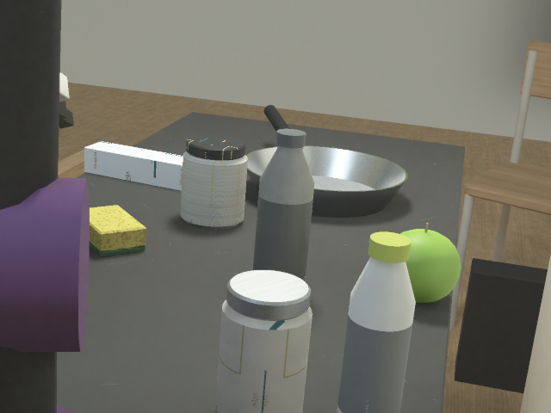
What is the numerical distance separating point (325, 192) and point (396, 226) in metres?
0.109

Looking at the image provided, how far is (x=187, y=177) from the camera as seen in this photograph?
105.1cm

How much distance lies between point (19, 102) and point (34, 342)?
134mm

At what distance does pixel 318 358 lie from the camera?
2.497 ft

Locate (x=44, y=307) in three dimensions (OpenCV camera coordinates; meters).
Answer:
(-0.125, 0.055, 0.454)

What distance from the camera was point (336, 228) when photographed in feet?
3.619

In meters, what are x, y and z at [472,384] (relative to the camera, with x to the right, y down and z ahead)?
(0.529, 0.478, 2.264)

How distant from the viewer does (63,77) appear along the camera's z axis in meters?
0.819

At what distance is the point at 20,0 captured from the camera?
453mm

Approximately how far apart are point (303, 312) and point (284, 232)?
0.251 meters

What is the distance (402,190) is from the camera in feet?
4.249

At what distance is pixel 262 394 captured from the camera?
0.620m

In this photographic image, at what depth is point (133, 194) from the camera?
117.4cm

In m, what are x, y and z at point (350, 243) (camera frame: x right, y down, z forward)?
(0.094, 0.047, 1.052)

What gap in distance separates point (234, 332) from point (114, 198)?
22.74 inches

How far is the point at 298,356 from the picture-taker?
0.622 m
